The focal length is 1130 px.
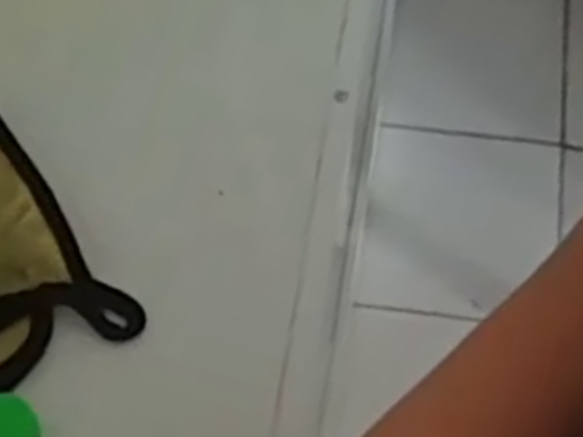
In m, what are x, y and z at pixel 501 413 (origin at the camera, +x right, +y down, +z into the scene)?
(0.070, 0.065, 0.377)

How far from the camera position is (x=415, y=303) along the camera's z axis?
1.431 meters

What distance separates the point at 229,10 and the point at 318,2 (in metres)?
0.088

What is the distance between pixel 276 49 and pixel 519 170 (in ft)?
1.773

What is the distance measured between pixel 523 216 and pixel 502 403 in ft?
3.718

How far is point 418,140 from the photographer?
1.522m

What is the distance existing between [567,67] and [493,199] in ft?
0.762

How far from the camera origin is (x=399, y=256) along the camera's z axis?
1431mm

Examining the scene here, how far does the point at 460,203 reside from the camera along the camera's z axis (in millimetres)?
1486

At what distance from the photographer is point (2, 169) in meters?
0.540

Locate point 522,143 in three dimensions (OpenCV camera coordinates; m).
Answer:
(0.310, -0.101, 1.528)

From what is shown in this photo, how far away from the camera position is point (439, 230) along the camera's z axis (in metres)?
1.454

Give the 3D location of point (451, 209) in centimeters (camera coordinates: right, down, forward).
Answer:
(20.7, -1.1, 147.5)

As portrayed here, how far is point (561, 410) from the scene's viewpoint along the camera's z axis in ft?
1.243

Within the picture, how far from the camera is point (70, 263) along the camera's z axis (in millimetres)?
514

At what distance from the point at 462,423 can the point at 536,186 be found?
3.822 feet

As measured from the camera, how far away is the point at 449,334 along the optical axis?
4.598 feet
